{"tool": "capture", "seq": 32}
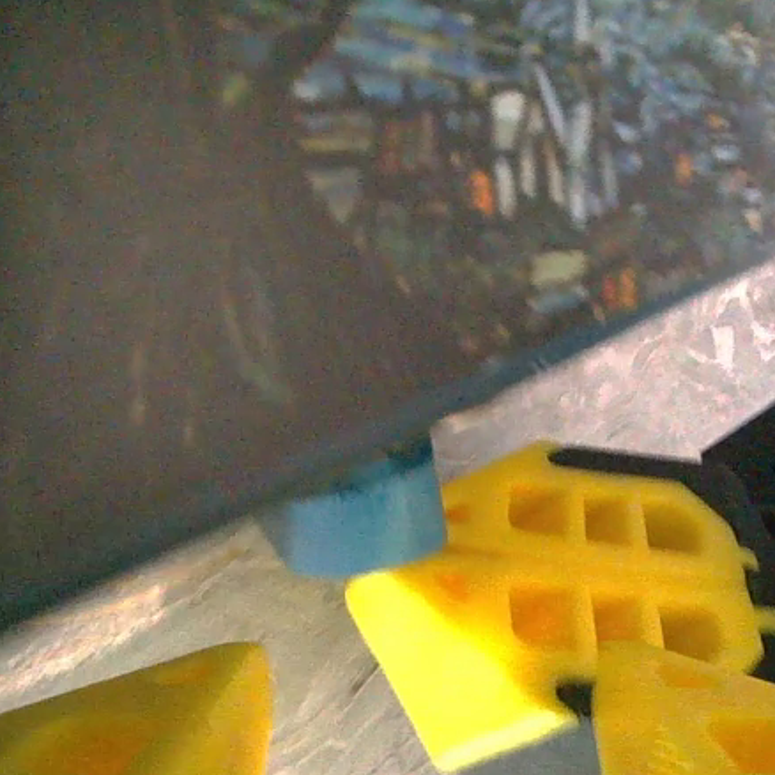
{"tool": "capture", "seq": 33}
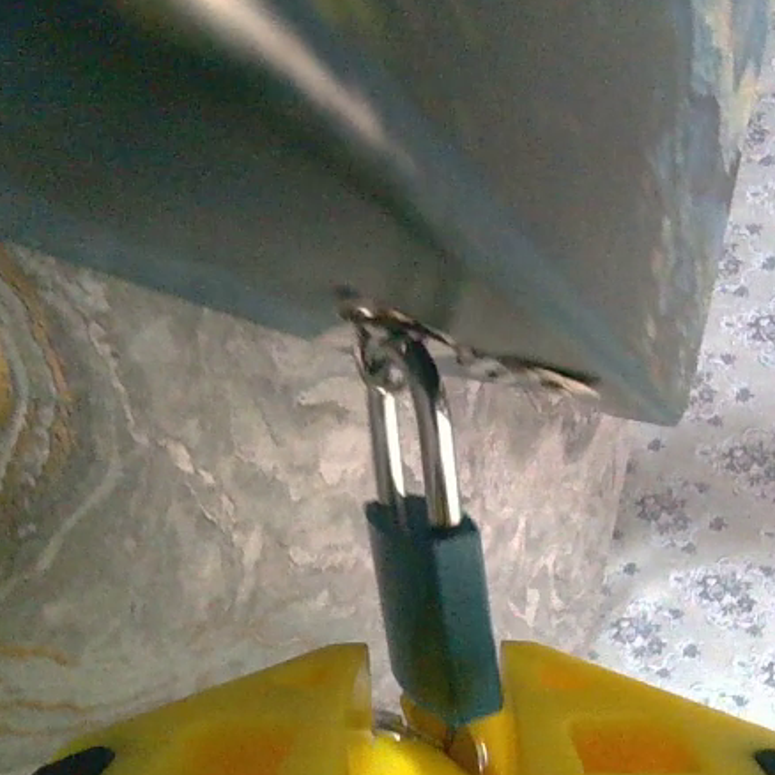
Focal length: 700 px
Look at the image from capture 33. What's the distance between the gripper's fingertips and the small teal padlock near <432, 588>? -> 0.7 inches
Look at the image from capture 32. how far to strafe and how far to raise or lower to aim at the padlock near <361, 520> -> Left: 0.4 inches, up: 0.7 inches
